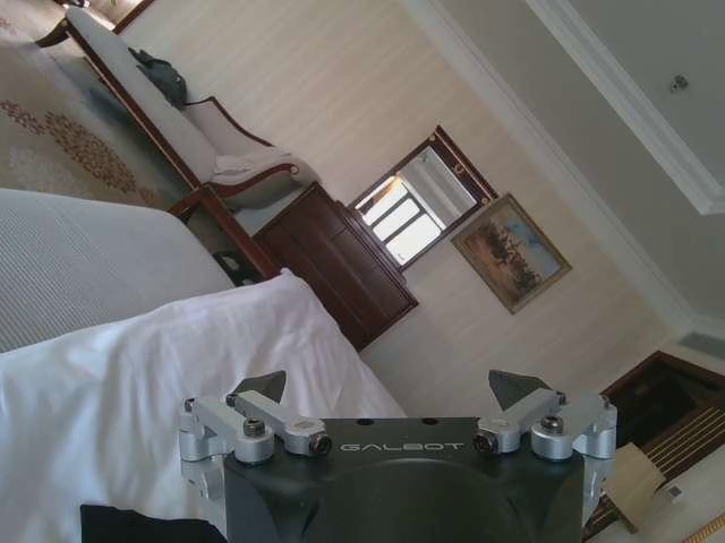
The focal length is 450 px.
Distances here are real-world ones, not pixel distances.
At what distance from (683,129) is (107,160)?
10.844 feet

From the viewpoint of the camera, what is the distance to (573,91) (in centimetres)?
282.0

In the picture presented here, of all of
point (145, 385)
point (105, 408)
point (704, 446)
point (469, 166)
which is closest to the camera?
point (105, 408)

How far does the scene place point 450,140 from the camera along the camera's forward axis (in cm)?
353.3

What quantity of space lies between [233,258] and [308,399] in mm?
2297

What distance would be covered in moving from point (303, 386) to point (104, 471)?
0.614m

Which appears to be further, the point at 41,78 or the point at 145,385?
the point at 41,78

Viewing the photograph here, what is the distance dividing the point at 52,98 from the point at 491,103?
3045 millimetres

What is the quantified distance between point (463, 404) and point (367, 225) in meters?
1.705

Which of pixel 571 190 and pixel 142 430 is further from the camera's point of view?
pixel 571 190

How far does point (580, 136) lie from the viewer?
312.8 cm

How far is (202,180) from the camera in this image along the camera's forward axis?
298.5cm

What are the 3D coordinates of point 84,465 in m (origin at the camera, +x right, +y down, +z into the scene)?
(-0.281, 0.190, 0.443)

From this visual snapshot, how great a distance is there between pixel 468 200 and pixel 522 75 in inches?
38.74

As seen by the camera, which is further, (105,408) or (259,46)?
(259,46)

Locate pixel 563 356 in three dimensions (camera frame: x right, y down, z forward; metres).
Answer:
(1.649, 0.666, 3.689)

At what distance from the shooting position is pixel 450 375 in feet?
12.288

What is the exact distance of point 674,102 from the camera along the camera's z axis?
7.706ft

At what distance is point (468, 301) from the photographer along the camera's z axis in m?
3.704

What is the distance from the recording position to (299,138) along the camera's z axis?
3.691 meters

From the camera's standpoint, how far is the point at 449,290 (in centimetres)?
370.7

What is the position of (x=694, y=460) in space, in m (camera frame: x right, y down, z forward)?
(1.858, 1.040, 2.492)

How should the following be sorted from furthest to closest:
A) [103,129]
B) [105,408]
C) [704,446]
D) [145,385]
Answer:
[103,129] → [704,446] → [145,385] → [105,408]
